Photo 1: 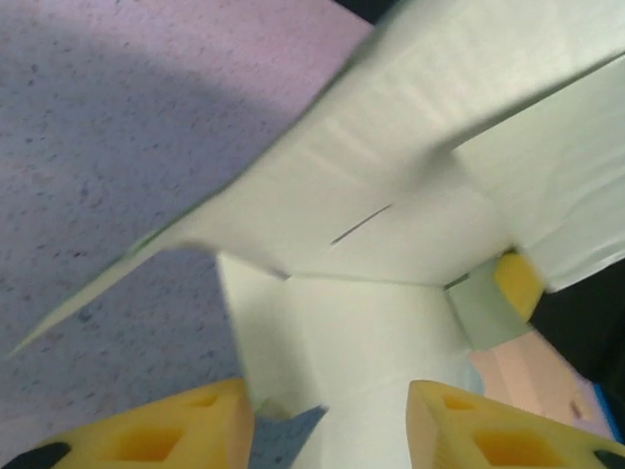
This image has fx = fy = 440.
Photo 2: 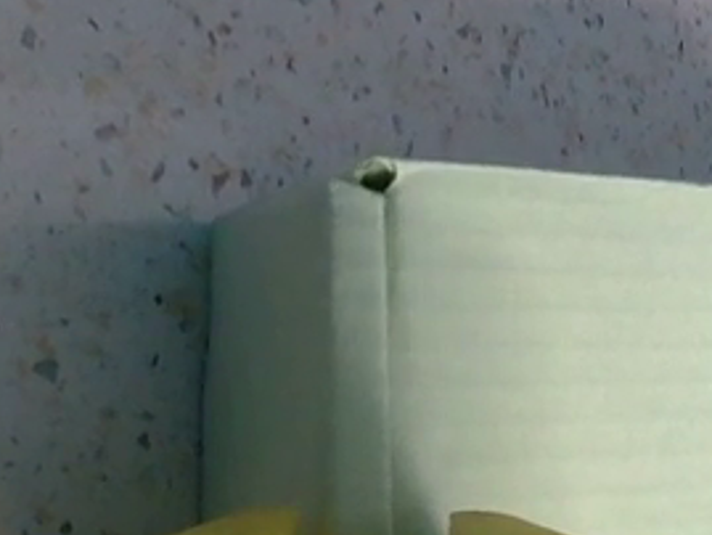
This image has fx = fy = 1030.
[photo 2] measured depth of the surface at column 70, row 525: 0.115 metres
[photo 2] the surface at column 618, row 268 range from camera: 0.110 metres
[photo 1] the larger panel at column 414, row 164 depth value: 0.100 metres
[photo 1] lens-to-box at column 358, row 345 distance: 0.146 metres
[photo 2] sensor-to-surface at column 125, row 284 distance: 0.121 metres
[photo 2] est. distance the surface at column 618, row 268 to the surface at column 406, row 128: 0.053 metres
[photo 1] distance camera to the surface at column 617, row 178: 0.083 metres
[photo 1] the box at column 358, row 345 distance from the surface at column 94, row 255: 0.166 metres
